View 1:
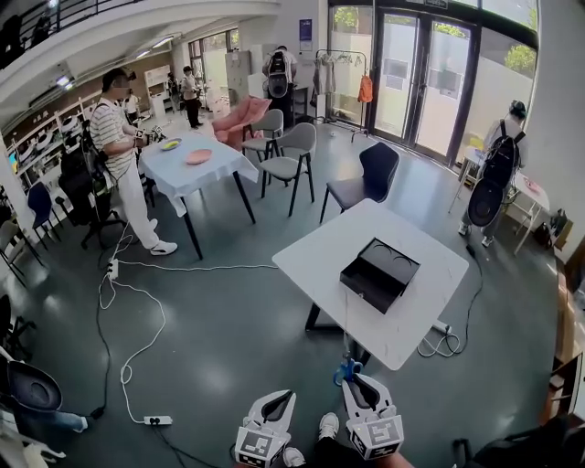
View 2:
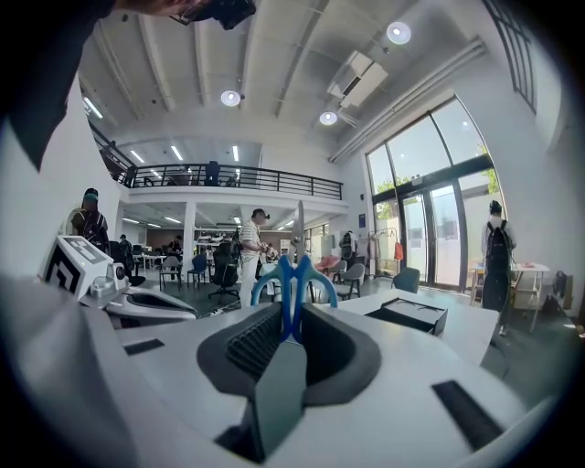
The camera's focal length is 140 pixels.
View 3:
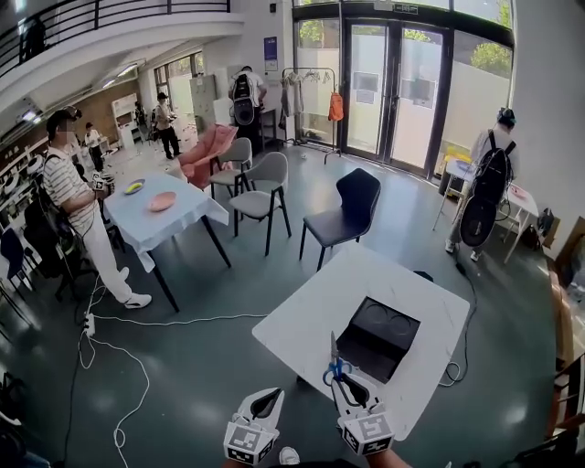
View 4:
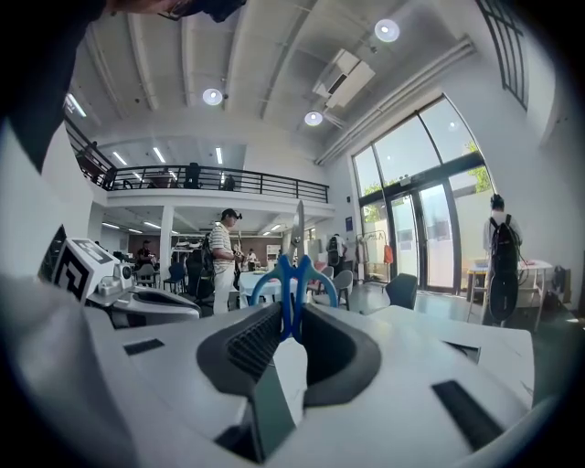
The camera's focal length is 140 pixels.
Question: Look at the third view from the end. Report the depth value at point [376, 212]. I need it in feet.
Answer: 13.8

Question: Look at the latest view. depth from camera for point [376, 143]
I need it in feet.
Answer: 11.8

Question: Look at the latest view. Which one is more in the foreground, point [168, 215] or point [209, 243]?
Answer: point [209, 243]

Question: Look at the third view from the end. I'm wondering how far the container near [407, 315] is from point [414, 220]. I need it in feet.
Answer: 12.7

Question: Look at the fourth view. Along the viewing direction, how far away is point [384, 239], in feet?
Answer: 11.4

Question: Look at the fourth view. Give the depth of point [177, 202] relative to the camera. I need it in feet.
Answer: 10.2

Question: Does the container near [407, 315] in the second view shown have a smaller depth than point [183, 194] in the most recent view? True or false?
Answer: True.

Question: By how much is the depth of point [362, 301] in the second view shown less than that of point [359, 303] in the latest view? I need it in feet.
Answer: 6.2

